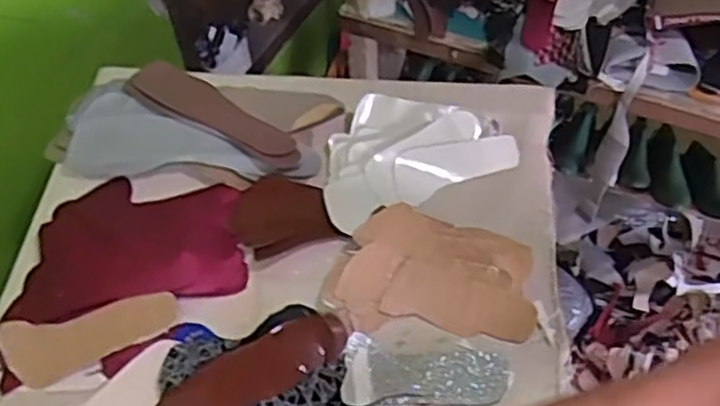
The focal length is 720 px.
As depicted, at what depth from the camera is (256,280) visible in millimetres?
829

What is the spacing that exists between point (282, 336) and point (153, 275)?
16.6 centimetres

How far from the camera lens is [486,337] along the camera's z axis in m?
0.770

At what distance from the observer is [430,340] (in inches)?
30.39

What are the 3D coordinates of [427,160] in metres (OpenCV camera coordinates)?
(0.082, -0.051, 0.878)

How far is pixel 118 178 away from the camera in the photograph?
2.999 ft

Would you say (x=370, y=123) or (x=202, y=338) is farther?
(x=370, y=123)

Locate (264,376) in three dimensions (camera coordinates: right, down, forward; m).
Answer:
(-0.092, 0.171, 0.726)

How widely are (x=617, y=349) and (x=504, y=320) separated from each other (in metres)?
0.902

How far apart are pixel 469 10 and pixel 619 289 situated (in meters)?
0.776

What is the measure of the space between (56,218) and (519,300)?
525 mm

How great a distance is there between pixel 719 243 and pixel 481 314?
122.9 centimetres

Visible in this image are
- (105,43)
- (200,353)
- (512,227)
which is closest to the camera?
(200,353)

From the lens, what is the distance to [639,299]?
1.611 m

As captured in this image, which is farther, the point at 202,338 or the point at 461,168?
the point at 461,168

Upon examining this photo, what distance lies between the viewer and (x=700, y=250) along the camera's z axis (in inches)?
67.43

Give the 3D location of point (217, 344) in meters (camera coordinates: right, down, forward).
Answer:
(-0.145, 0.147, 0.770)

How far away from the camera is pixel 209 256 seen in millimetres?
829

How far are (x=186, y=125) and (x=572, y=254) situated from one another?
1.097 metres

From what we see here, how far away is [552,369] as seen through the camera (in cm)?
73.0

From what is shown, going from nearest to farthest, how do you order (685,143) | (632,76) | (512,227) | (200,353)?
1. (200,353)
2. (512,227)
3. (632,76)
4. (685,143)

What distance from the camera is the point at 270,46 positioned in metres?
1.757

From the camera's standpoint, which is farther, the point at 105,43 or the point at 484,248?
the point at 105,43
